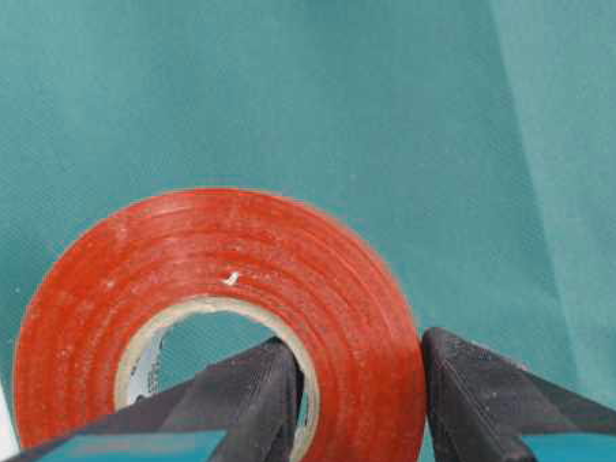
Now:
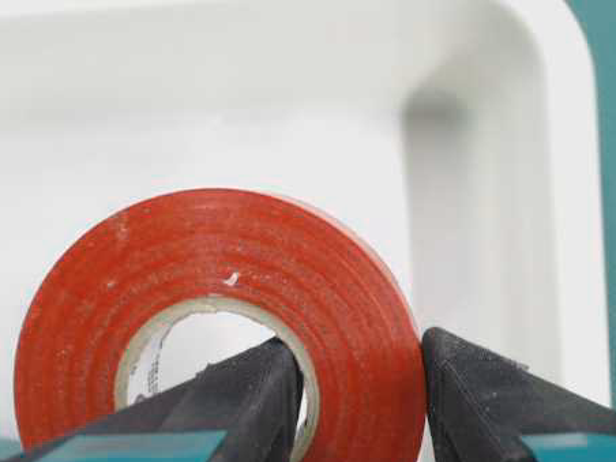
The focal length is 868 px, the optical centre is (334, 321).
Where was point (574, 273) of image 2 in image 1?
out of view
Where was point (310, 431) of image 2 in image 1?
moved
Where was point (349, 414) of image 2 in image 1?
moved
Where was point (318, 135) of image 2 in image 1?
out of view
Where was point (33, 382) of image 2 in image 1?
moved
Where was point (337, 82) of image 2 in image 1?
out of view
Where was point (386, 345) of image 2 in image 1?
moved
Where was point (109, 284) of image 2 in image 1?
moved
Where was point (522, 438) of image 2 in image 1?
on the gripper
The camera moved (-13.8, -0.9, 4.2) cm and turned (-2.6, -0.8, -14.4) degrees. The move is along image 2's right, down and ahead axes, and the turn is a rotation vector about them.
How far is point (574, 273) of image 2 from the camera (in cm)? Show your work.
In image 1: out of view, so can't triangulate
Depth by eye ≈ 17.9 cm
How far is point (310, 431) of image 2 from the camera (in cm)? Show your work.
In image 1: it moved, so can't triangulate
Depth by eye ≈ 14.3 cm
